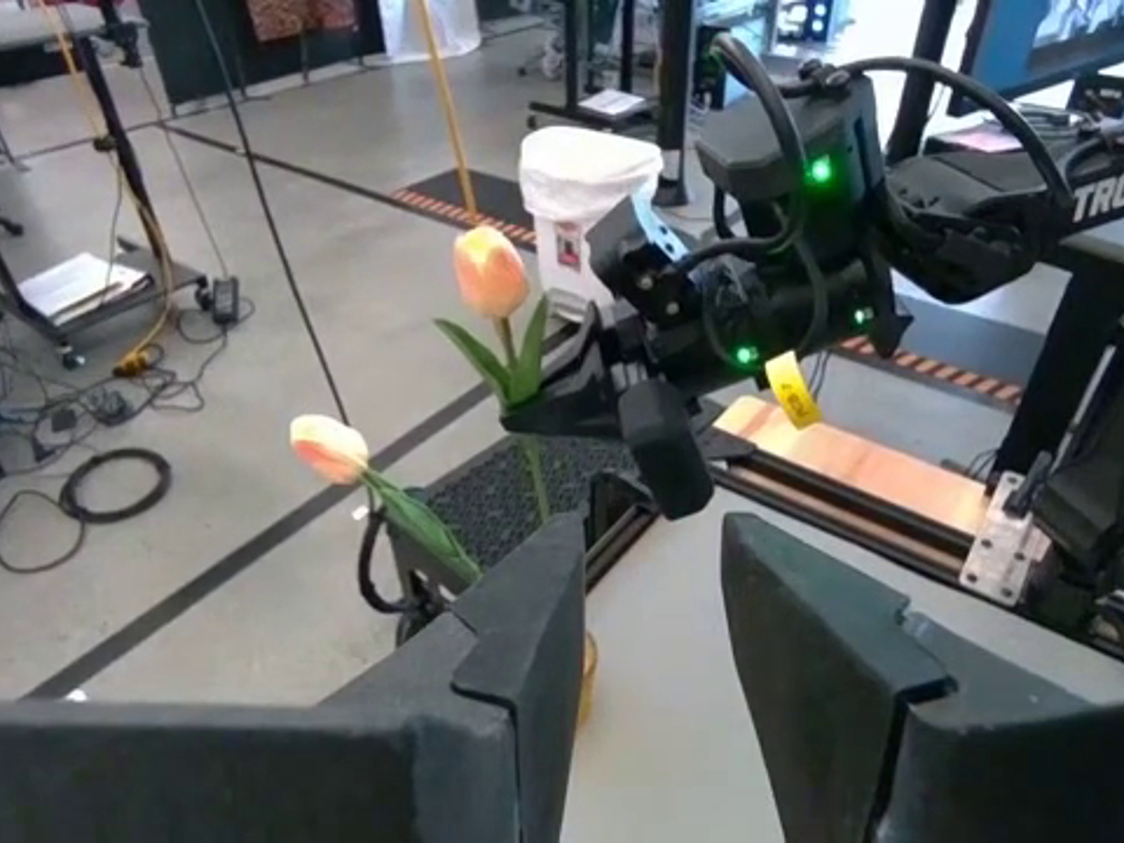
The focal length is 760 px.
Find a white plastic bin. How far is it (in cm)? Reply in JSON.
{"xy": [586, 167], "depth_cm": 230.5}
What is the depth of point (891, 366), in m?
2.459
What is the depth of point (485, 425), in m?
2.300
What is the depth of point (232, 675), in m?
1.609
